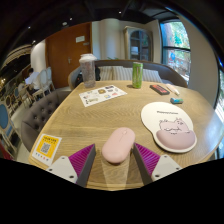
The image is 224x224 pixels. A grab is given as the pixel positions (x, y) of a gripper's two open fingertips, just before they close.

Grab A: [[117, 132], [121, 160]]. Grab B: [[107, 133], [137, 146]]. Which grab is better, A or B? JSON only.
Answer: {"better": "B", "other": "too_narrow"}

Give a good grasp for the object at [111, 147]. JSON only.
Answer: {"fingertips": [[104, 139], [135, 151]]}

